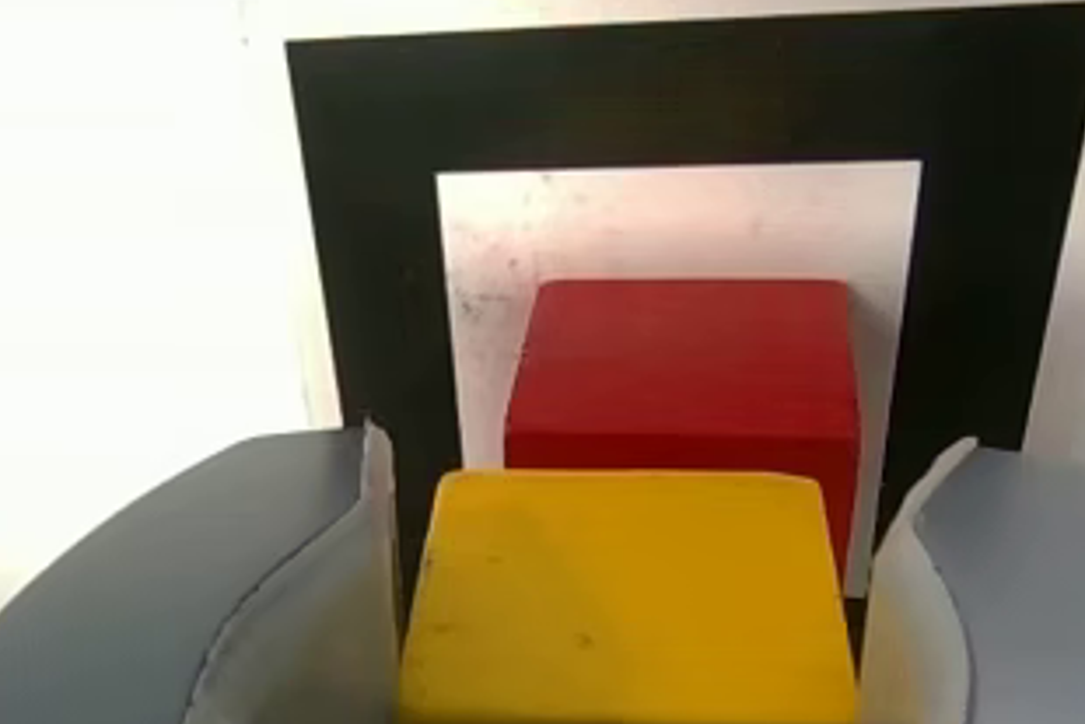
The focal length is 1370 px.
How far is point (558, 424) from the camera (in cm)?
15.7
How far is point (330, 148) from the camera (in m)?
0.18
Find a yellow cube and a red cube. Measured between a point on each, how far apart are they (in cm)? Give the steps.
Yellow cube: pixel (628, 690), depth ≈ 11.2 cm
Red cube: pixel (715, 375), depth ≈ 16.2 cm
Difference across the image ≈ 3.8 cm
Depth difference = 16.2 − 11.2 = 5.0 cm
Straight-line distance = √(difference across the image² + depth difference²) = √(3.8² + 5.0²) = 6.3 cm
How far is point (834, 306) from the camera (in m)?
0.17
